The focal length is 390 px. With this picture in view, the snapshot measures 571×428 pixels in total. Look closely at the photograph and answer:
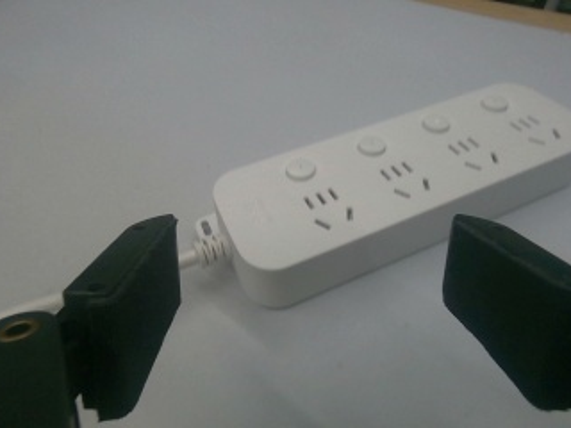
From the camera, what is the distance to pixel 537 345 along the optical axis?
0.07m

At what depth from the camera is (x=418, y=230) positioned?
0.600ft

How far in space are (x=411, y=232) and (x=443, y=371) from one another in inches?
2.36

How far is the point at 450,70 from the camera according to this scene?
1.048ft

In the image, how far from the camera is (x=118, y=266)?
0.07 m

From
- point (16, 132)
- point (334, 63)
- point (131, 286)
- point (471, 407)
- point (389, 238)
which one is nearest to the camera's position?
point (131, 286)

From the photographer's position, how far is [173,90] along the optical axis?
31.4cm

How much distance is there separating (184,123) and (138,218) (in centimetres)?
9.3

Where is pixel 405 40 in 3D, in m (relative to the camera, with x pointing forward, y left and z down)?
(0.358, -0.110, -0.159)

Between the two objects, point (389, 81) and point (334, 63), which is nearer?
point (389, 81)

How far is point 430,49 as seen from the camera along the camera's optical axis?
1.133 feet

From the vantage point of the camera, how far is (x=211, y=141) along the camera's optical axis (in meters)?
0.27

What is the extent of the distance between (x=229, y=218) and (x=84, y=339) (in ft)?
0.37

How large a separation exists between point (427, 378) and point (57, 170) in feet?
0.81

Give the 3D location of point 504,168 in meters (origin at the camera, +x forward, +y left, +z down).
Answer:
(0.193, -0.106, -0.022)

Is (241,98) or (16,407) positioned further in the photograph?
(241,98)

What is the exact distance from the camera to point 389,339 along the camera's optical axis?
0.550 feet
